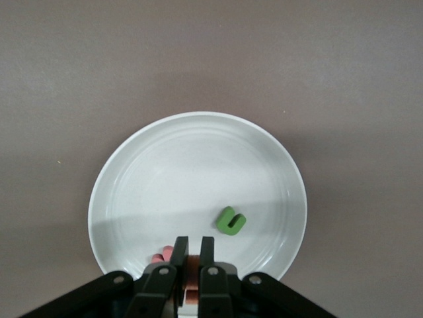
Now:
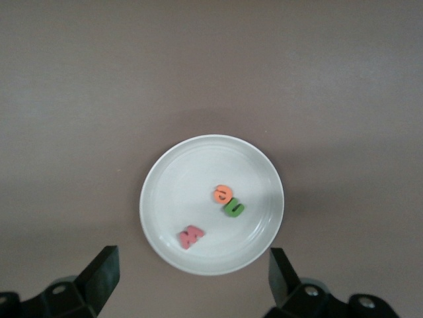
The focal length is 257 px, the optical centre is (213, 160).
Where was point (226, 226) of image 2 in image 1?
[220, 246]
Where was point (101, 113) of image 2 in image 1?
[29, 71]
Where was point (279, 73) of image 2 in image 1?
[305, 25]
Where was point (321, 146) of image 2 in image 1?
[357, 135]
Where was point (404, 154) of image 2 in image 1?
out of view
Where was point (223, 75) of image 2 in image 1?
[222, 21]
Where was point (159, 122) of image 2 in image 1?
[123, 90]
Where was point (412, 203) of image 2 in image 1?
out of view
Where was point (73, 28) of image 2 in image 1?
out of view
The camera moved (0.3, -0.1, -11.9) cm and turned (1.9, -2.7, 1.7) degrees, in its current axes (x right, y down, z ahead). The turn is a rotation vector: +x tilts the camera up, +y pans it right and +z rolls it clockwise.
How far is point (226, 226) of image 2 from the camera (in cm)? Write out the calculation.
Match in image 1: (220, 246)
Lens distortion: small
Corrected for the turn = (220, 246) rotated by (-1.9, 2.7, -1.7) degrees = (235, 255)
Disparity in y = 255 - 226 = 29 px
Pixels from centre = 255 - 160 = 95 px
Depth = (focal length × move down - pixels from centre × move ahead) / disparity = (257 × (-0.1) - 95 × (-11.9)) / 29 = (-25.7 - (-1130.5)) / 29 = 1104.8 / 29 = 38.1 cm
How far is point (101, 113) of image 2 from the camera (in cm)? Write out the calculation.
Match in image 1: (29, 71)
Lens distortion: small
Corrected for the turn = (29, 71) rotated by (-1.9, 2.7, -1.7) degrees = (46, 88)
Disparity in x = 46 - 101 = -55 px
Pixels from centre = 46 - 213 = -167 px
Depth = (focal length × move right - pixels from centre × move ahead) / disparity = (257 × 0.3 - (-167) × (-11.9)) / (-55) = (77.1 - 1987.3) / (-55) = -1910.2 / (-55) = 34.7 cm
